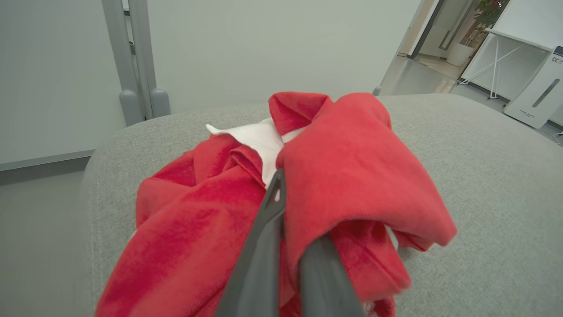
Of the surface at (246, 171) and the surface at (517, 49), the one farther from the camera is the surface at (517, 49).
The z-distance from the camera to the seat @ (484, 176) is 29.1cm.
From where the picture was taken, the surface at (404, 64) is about 314.0cm away.
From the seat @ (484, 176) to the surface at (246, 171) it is 34.0cm.
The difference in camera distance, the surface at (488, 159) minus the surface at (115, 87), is -16.3cm.
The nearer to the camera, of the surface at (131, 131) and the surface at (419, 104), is the surface at (131, 131).
